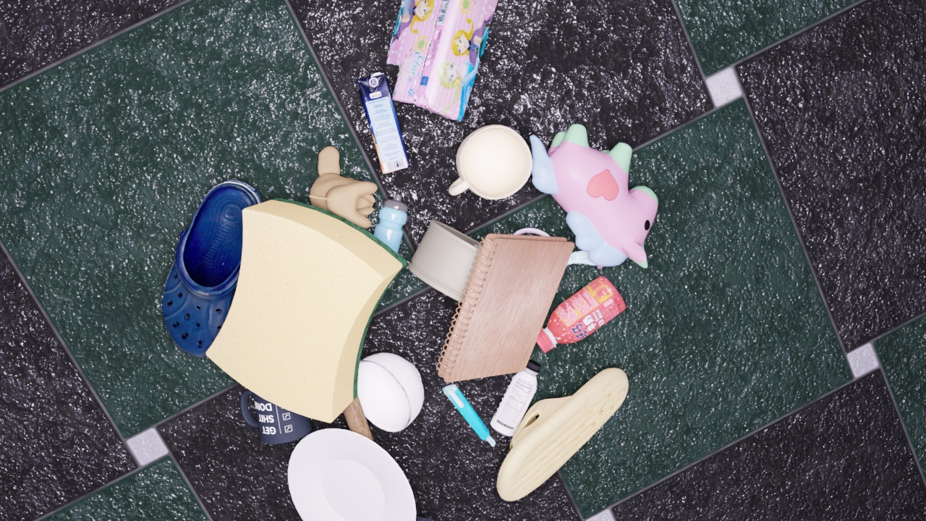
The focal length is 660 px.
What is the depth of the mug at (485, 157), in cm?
91.4
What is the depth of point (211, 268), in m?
0.845
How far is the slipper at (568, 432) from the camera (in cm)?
98.2
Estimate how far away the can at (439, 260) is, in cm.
91.6
